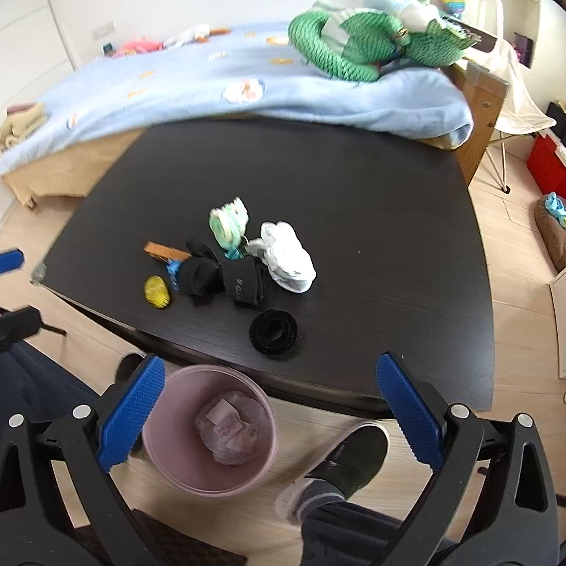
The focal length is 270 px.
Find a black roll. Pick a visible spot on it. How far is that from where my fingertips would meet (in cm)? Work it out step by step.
Where the fingertips would meet: pixel (270, 356), depth ≈ 12.9 cm
Black roll: pixel (274, 333), depth ≈ 20.6 cm
Ahead = object depth - fingertip depth = 20.6 - 12.9 = 7.7 cm
Right of the fingertips ≈ 0.3 cm
Down from the fingertips ≈ 0.4 cm
Straight-line distance = √(ahead² + right² + down²) = √(7.7² + 0.3² + 0.4²) = 7.7 cm
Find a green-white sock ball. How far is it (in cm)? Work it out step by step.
Position in the image: (229, 220)
Opposite edges: (215, 239), (247, 224)
Size in the image = √((247 - 215)² + (239 - 224)²) = 35 px
Physical size ≈ 3.4 cm
Depth = focal length × physical size / size in the image = 270 × 3.4 / 35 = 26.2 cm
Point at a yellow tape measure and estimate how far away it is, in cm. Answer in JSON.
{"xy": [157, 292], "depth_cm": 23.4}
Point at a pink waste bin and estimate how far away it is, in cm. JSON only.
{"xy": [210, 431], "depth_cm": 47.9}
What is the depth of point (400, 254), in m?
0.244
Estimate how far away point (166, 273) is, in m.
0.261
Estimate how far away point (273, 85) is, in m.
0.387
